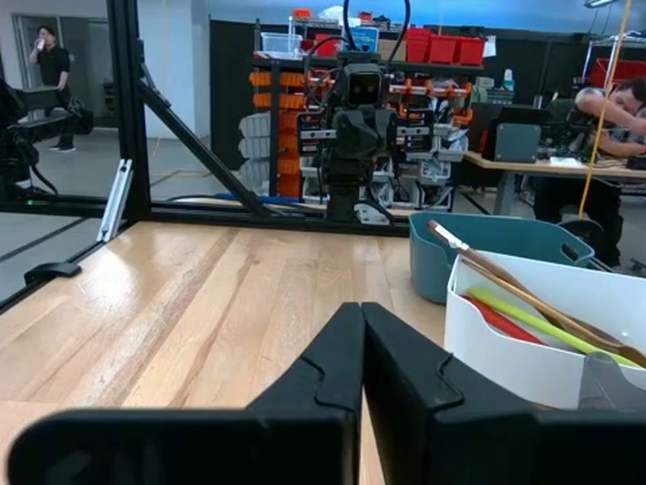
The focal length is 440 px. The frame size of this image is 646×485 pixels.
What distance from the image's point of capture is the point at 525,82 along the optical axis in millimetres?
4165

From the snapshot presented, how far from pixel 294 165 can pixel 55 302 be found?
7.586ft

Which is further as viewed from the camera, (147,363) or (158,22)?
(158,22)

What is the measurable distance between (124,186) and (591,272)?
25.99 inches

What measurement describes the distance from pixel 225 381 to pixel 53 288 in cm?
27.3

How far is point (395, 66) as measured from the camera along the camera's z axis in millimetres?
2107

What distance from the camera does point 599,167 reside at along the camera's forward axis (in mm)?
2189

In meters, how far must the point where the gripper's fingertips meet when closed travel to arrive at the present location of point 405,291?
0.46

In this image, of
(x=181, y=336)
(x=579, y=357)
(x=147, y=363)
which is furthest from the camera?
(x=181, y=336)

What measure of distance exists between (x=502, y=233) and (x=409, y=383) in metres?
0.58

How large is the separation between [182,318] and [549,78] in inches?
182.60

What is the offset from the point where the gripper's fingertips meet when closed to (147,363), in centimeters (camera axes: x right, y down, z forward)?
(-16.5, 8.8, 27.4)

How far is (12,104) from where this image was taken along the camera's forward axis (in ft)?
2.25

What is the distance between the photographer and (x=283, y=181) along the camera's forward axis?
2.77 metres

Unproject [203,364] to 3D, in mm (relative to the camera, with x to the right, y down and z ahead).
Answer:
(-107, 110, 389)

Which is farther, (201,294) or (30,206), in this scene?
(30,206)

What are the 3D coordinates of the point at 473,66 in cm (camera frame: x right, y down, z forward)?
(72.5, -85.0, 211.5)

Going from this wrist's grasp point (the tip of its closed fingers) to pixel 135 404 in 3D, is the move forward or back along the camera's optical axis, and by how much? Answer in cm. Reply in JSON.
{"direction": "forward", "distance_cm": 22.5}

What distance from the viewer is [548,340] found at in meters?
0.41

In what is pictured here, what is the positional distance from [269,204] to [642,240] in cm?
354.9

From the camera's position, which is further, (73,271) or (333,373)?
(73,271)

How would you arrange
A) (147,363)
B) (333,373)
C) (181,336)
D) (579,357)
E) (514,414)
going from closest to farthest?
(514,414), (333,373), (579,357), (147,363), (181,336)

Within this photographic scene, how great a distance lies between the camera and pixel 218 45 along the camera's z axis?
174.72 inches

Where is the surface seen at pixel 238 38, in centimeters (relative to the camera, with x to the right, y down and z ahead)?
(-85.8, -207.4, 440.4)

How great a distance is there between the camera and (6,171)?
741 mm

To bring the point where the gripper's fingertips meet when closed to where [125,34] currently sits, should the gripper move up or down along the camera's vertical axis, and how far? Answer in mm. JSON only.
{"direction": "up", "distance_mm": 334}

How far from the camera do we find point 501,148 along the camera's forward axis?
7.068 ft
